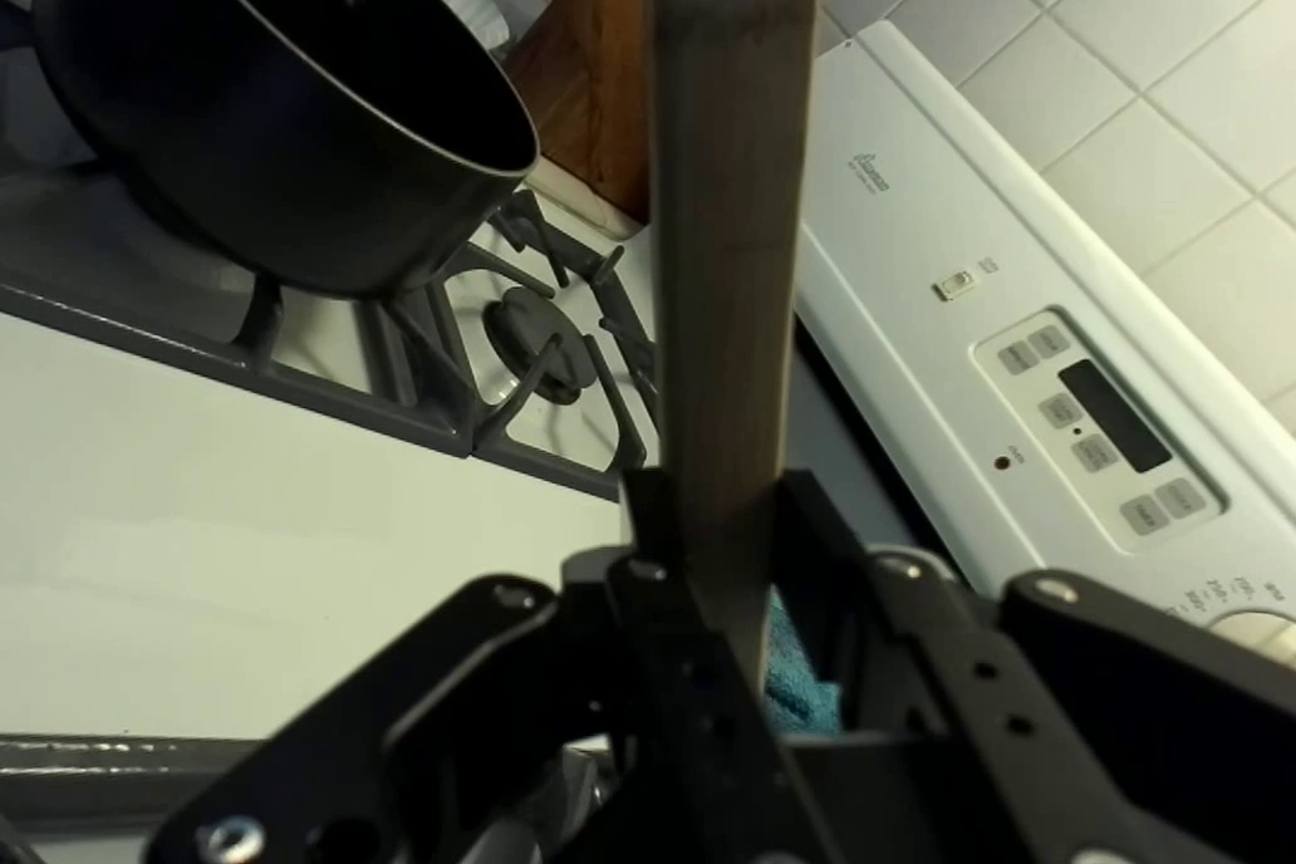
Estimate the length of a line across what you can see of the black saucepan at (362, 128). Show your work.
True size ≈ 18.4 cm
Endpoints: (78, 128), (533, 128)
Size in the image = 533 − 78 = 455 px
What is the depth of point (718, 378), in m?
0.142
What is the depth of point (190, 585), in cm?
28.0
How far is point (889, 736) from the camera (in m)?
0.098
